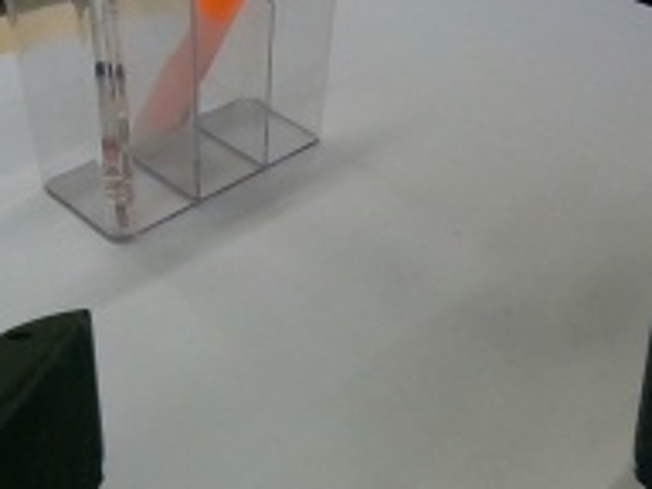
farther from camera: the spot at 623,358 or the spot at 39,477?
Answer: the spot at 623,358
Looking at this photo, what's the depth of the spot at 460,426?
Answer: 24.2 cm
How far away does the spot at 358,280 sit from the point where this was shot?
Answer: 29.6 cm
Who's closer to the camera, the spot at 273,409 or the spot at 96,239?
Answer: the spot at 273,409
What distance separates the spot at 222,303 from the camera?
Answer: 27.8 cm
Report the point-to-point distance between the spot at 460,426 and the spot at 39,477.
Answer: 18.6 cm
